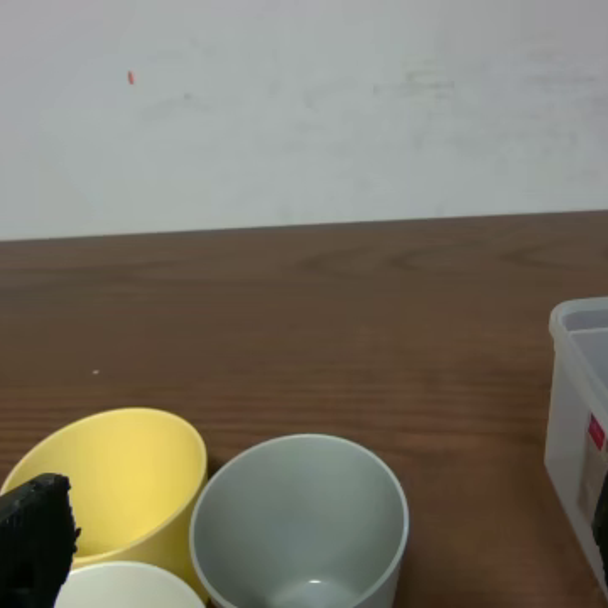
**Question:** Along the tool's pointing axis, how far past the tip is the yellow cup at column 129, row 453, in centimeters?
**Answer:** 12.6 centimeters.

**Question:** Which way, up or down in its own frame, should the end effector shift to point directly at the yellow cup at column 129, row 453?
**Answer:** Down.

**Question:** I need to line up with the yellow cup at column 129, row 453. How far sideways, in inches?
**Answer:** Left 3.5 inches.

